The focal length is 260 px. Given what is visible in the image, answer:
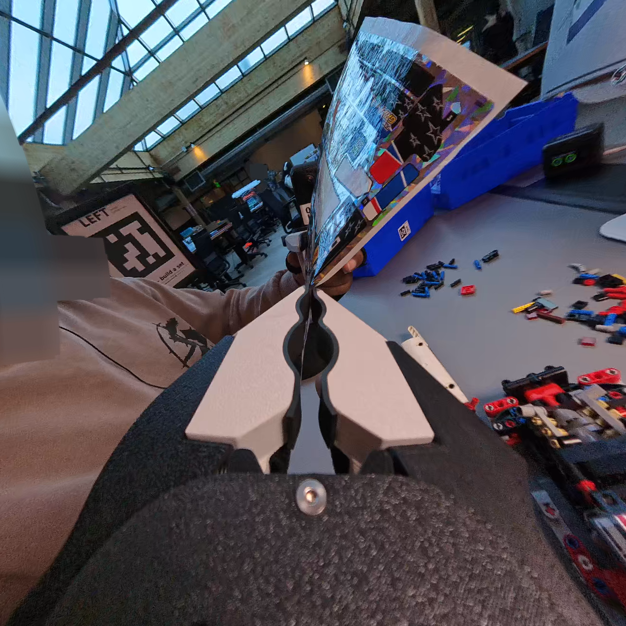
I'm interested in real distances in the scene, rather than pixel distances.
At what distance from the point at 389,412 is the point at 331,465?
0.231 m

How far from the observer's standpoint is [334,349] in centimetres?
9.1

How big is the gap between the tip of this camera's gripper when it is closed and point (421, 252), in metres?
0.448

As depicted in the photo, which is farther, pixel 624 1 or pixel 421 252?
pixel 421 252

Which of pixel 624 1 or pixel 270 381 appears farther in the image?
pixel 624 1

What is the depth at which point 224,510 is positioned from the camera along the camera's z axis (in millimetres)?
48

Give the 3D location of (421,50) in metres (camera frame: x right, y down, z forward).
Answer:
(0.043, -0.106, 0.106)

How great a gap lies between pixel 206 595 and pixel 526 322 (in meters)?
0.344

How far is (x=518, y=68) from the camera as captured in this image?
8.040 feet

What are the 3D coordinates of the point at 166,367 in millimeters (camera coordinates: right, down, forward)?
(-206, 76, 368)

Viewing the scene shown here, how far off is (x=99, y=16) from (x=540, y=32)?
622.6cm

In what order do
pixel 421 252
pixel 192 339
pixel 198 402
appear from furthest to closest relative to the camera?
pixel 421 252 → pixel 192 339 → pixel 198 402

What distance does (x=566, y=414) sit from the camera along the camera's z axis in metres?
0.169

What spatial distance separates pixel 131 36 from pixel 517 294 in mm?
6336

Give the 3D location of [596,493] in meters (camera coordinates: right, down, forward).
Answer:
(0.125, 0.080, 0.116)

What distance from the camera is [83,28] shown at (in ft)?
13.800

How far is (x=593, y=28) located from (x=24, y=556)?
674 mm

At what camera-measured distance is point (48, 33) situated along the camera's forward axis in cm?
392.2

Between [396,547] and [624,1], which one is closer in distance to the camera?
[396,547]

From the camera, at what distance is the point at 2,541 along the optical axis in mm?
185

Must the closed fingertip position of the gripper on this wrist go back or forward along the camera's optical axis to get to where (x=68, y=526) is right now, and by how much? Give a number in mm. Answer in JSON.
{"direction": "forward", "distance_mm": 55}

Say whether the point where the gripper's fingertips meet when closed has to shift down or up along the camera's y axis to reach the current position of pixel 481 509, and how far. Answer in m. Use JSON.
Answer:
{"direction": "down", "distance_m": 0.053}

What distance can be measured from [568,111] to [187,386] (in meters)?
0.820

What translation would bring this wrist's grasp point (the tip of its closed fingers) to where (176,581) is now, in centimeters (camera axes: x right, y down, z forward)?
(-2.1, 5.5, -11.3)

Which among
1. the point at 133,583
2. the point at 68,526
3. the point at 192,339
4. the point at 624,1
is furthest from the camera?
the point at 192,339

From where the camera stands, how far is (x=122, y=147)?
175.40 inches

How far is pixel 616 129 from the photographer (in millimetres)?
537
